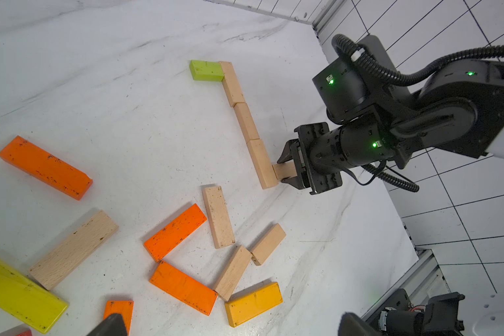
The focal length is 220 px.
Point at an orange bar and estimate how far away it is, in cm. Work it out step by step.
Position in the image: (162, 242)
Edge pixels: (150, 253), (202, 212)
Apparent size = sqrt((202 - 150)^2 + (253 - 212)^2) = 66 px
Actual size ≈ 8.9 cm
Distance from the camera = focal length * actual size / apparent size = 220 * 8.9 / 66 = 29.7 cm
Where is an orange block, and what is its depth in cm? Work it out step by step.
Position in the image: (22, 153)
Edge pixels: (39, 179), (52, 155)
Apparent size = sqrt((52 - 39)^2 + (179 - 155)^2) = 27 px
Actual size ≈ 3.0 cm
Distance from the camera = focal length * actual size / apparent size = 220 * 3.0 / 27 = 24.4 cm
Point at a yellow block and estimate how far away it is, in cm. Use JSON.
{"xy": [256, 302], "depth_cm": 32.3}
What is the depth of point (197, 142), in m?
0.374
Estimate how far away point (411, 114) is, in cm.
21.2
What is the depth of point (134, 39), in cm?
37.6
